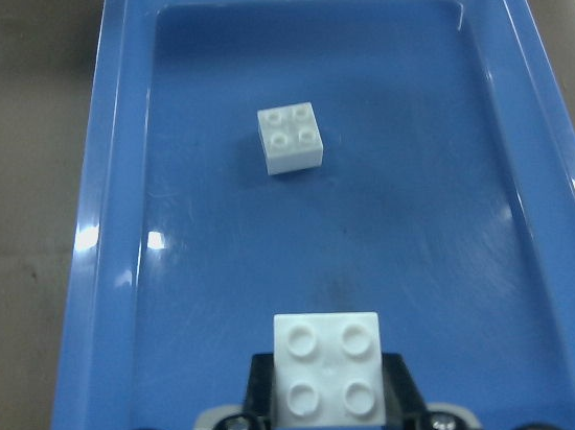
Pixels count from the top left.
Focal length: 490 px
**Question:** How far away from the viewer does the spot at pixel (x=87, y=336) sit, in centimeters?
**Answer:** 22.0 cm

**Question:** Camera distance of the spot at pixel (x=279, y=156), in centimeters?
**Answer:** 26.7 cm

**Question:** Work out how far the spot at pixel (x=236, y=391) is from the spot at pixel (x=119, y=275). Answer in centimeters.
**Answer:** 8.4 cm

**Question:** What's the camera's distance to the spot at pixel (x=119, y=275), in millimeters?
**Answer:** 251 mm

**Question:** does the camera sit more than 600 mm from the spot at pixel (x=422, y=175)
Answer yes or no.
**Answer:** no

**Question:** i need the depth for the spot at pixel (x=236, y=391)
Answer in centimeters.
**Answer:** 23.6 cm

